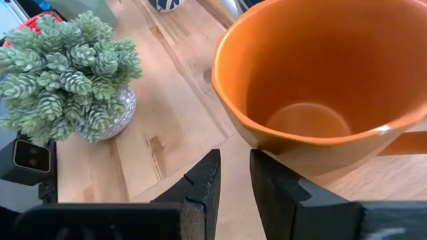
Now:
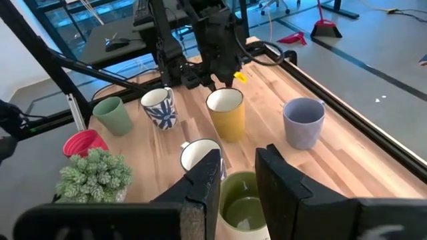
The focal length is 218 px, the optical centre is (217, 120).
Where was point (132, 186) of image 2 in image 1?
[142, 91]
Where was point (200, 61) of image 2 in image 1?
out of view
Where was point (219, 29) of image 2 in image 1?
out of view
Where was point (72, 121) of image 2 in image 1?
hidden
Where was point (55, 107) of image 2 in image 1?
hidden
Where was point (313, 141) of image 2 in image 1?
out of view
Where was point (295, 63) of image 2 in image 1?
out of view
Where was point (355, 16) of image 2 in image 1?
out of view
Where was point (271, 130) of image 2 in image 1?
out of view
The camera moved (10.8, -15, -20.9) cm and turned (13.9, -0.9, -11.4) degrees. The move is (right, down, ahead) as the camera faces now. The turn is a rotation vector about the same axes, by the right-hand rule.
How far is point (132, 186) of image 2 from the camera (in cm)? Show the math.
In image 1: (142, 91)
Lens distortion: small
Corrected for the turn = (142, 91) rotated by (-13.9, 0.9, 11.4) degrees = (148, 130)
Parallax in y = 130 - 186 = -56 px
Pixels from centre = 130 - 120 = 10 px
Depth = (focal length · move down - pixels from centre · move ahead) / parallax = (218 · (-15) - 10 · (-20.9)) / (-56) = (-3270 - (-209)) / (-56) = -3061 / (-56) = 54.7 cm
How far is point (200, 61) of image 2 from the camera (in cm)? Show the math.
In image 1: out of view, so can't triangulate
Depth by eye ≈ 94.1 cm
